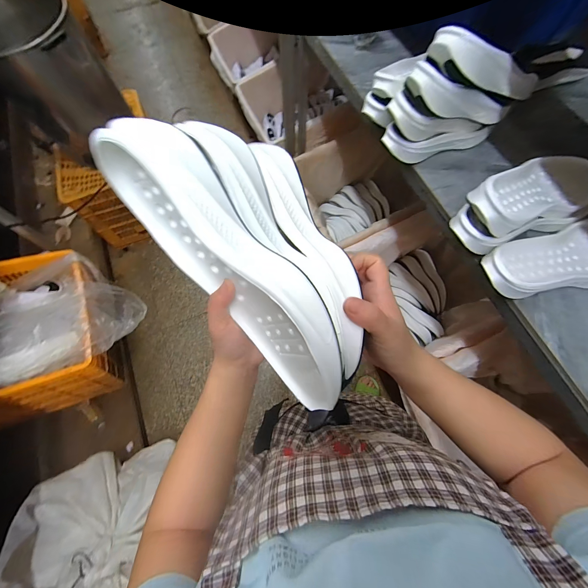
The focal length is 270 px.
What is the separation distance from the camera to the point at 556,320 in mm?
460

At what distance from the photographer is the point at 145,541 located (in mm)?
279

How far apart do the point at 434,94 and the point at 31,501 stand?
1.553 meters

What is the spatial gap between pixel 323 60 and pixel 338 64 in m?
0.080

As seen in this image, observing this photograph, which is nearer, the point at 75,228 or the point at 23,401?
the point at 23,401

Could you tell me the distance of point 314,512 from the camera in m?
0.200

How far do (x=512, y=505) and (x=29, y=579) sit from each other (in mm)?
1324

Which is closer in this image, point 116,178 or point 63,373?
point 116,178

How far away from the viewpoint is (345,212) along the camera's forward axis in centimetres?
138.1

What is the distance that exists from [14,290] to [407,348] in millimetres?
1372

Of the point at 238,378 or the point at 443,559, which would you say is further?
the point at 238,378

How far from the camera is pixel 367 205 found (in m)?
1.355

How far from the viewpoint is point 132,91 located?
149.8 cm

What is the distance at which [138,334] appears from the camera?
4.684ft

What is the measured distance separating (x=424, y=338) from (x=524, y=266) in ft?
2.512

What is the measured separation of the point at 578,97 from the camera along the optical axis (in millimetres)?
732

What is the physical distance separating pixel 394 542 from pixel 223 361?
0.694 ft

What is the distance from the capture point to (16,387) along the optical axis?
2.763ft

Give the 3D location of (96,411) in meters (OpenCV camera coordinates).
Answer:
(-0.942, 0.560, 1.313)

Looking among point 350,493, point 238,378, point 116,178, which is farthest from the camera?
point 238,378

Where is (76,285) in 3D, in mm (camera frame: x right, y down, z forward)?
(-780, -29, 988)

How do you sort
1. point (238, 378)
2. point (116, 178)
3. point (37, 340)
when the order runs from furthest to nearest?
point (37, 340) → point (238, 378) → point (116, 178)

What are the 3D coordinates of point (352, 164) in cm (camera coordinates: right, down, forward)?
(30.3, -66.7, 141.6)
